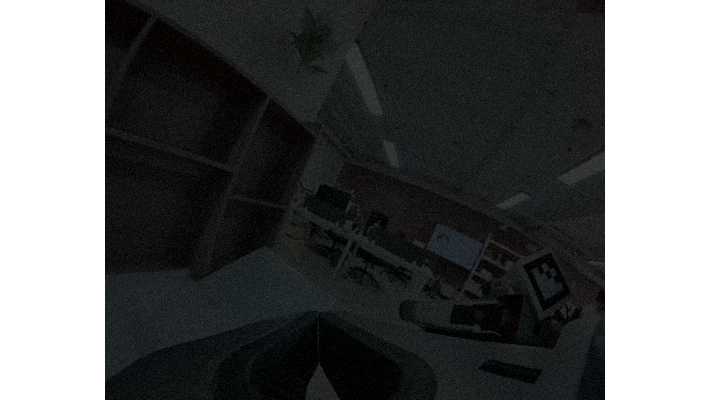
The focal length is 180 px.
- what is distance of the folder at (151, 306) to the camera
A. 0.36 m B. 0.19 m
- B
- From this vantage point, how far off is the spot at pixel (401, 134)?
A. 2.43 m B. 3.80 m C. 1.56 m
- B
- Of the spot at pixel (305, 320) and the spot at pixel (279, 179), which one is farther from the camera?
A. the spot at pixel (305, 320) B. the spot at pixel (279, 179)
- B
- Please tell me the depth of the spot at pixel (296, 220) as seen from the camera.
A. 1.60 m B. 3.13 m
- B
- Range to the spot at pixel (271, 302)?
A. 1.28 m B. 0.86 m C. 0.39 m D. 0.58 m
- C
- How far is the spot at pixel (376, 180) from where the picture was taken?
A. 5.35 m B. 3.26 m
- A
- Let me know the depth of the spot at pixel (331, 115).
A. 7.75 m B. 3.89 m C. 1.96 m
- B
